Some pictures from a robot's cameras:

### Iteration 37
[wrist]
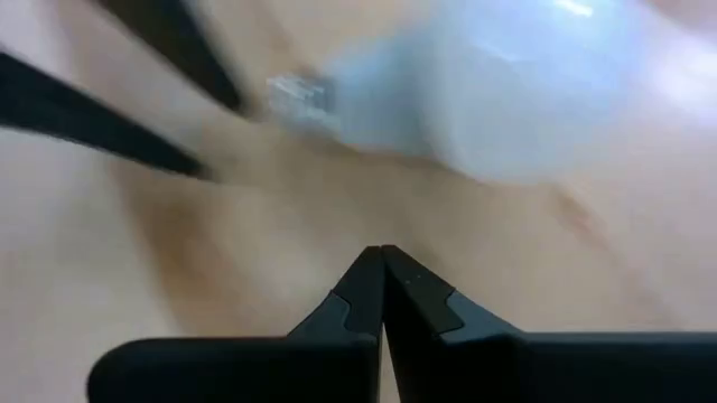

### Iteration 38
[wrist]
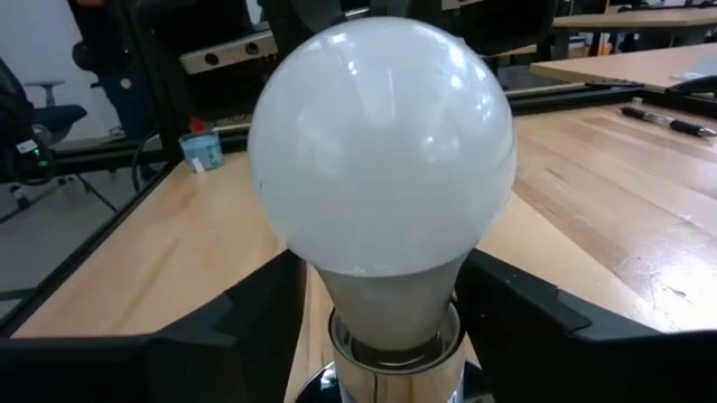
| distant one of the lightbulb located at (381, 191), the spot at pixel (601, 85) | the spot at pixel (601, 85) |
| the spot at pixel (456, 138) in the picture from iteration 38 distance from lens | 6.0 centimetres |
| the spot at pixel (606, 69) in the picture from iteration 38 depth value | 80.2 centimetres |
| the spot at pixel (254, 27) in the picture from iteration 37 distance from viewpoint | 15.2 centimetres |
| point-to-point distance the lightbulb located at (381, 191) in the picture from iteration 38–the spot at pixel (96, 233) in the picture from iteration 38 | 38.0 centimetres |
